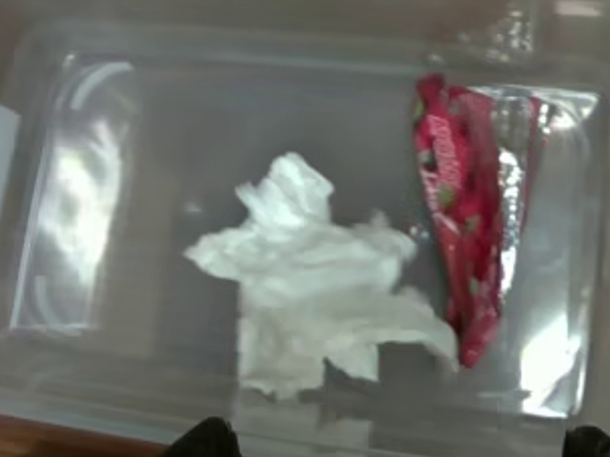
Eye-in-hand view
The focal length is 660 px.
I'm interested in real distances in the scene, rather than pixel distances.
What's the distance between the point at (29, 224) and the point at (562, 194)?
=> Approx. 0.277 m
What's the distance between the point at (486, 317) and the point at (508, 192)?
=> Approx. 0.064 m
What's the distance between the point at (184, 1) and the point at (236, 363)?
=> Approx. 0.172 m
